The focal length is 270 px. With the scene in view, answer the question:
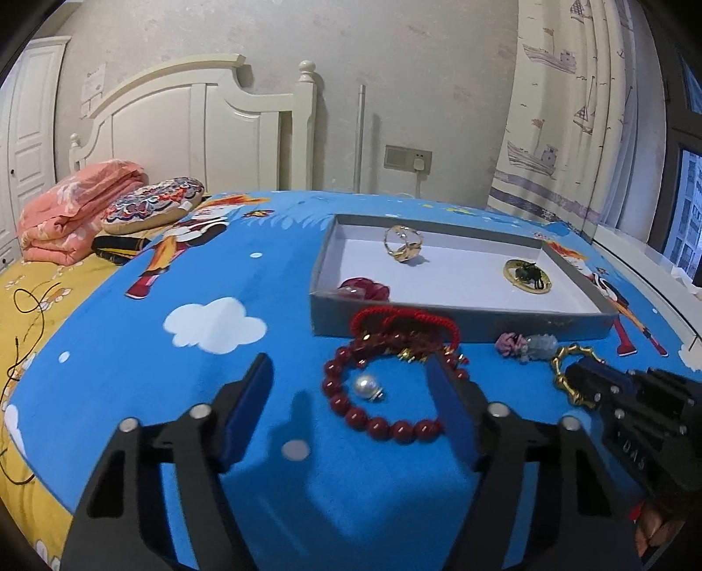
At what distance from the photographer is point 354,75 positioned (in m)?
0.750

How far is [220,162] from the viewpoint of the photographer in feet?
2.955

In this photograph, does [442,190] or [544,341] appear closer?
[544,341]

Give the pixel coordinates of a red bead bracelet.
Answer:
(377, 409)

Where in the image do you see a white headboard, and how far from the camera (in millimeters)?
(193, 128), 817 millimeters

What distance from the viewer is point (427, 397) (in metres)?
0.143

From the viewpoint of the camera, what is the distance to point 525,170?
601 mm

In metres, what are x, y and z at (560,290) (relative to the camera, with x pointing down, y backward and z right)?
(0.002, -0.252, 0.252)

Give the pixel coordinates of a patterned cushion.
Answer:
[154,207]

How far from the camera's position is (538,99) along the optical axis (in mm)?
493

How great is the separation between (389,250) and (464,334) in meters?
0.137

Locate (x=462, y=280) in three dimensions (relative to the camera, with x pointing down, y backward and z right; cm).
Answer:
(-0.8, -25.4, 11.2)

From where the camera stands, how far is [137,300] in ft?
0.645

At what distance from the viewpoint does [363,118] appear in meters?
0.785

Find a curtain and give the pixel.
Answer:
(571, 110)

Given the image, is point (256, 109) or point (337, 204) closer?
point (337, 204)

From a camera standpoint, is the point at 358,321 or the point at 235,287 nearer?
the point at 358,321

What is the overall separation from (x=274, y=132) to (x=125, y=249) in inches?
25.17

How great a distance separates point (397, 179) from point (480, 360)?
0.916m

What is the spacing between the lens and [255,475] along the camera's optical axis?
0.320ft

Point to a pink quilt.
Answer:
(75,207)

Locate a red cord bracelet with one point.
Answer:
(404, 321)

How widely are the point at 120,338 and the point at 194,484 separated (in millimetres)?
184
